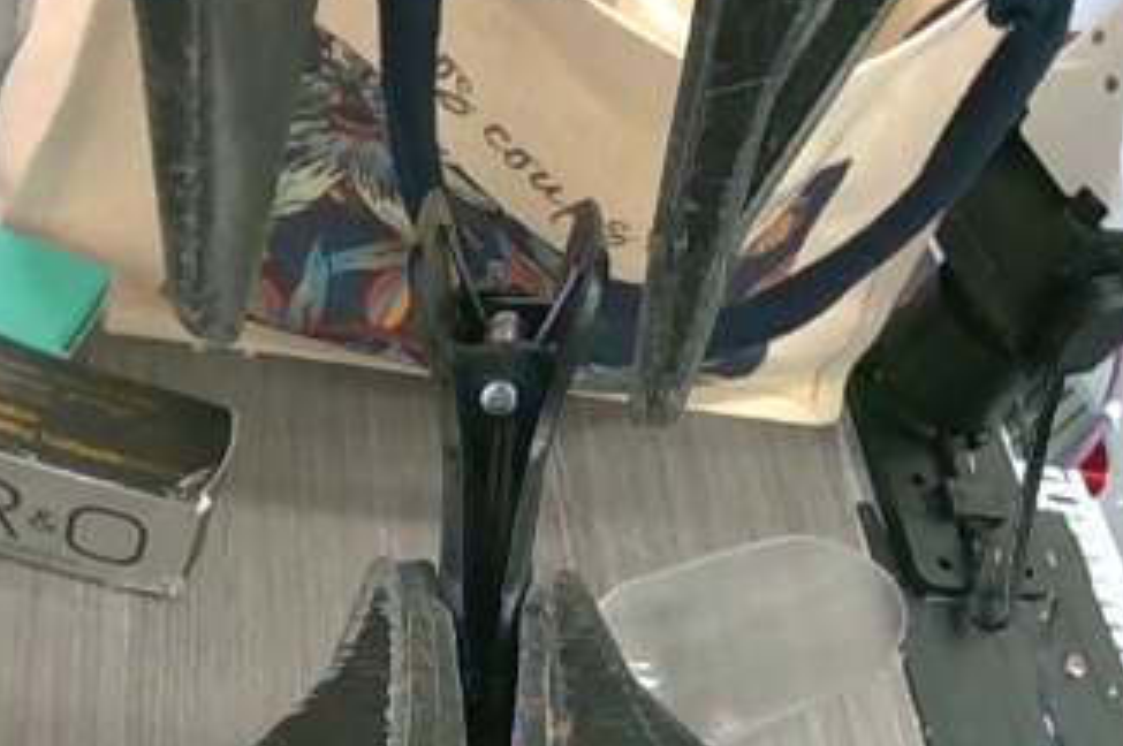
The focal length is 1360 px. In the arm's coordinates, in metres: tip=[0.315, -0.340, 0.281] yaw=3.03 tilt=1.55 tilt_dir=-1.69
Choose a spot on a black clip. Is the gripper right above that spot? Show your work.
Black clip: pixel (499, 350)
Spot straight below the gripper: (483, 591)
Gap right in the picture: about -0.001 m
Gap up in the picture: about 0.028 m
Picture right, in the arm's axes = (cos(yaw), sin(yaw)) = (cos(3.03), sin(3.03)) = (-0.994, 0.111)
Picture up, in the arm's axes = (-sin(yaw), cos(yaw)) = (-0.111, -0.994)
Move = gap right * picture right + gap up * picture up = -0.001 * (-0.994, 0.111) + 0.028 * (-0.111, -0.994) = (-0.002, -0.028) m
Target = tip + move = (0.315, -0.340) + (-0.002, -0.028) = (0.313, -0.368) m
Length of the move = sqrt((-0.002)^2 + (-0.028)^2) = 0.028 m
Lined up (within 0.02 m)? 0.028 >= 0.02, so no
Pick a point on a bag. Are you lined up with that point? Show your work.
Bag: pixel (561, 29)
Spot straight below the gripper: (483, 591)
Gap right in the picture: about 0.033 m
Gap up in the picture: about 0.185 m
Picture right, in the arm's axes = (cos(yaw), sin(yaw)) = (cos(3.03), sin(3.03)) = (-0.994, 0.111)
Picture up, in the arm's axes = (-sin(yaw), cos(yaw)) = (-0.111, -0.994)
Move = gap right * picture right + gap up * picture up = 0.033 * (-0.994, 0.111) + 0.185 * (-0.111, -0.994) = (-0.053, -0.180) m
Target = tip + move = (0.315, -0.340) + (-0.053, -0.180) = (0.262, -0.520) m
Length of the move = sqrt((-0.053)^2 + (-0.180)^2) = 0.188 m
Lined up (within 0.02 m)? 0.188 >= 0.02, so no
